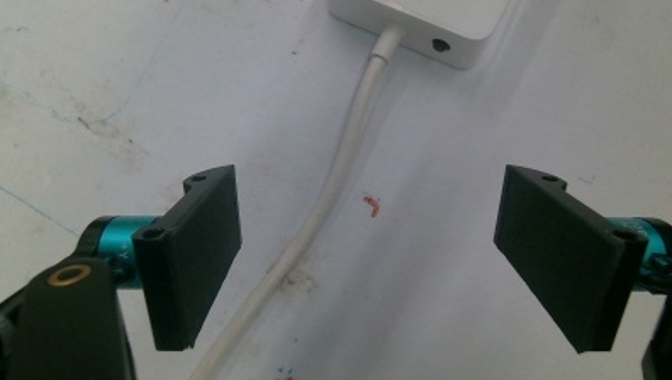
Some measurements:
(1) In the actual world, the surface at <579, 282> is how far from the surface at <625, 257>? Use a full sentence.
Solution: The segment joining the surface at <579, 282> and the surface at <625, 257> has a length of 1.2 centimetres.
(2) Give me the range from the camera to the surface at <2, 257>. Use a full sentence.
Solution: Relative to the camera, the surface at <2, 257> sits at a depth of 20.7 centimetres.
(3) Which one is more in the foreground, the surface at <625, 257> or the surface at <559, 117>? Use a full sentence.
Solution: When the surface at <625, 257> and the surface at <559, 117> are compared by distance to the camera, the closer is the surface at <625, 257>.
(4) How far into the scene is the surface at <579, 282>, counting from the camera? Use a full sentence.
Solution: The distance from the camera to the surface at <579, 282> is 7.8 centimetres.
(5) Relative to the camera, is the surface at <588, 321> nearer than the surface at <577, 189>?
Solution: yep
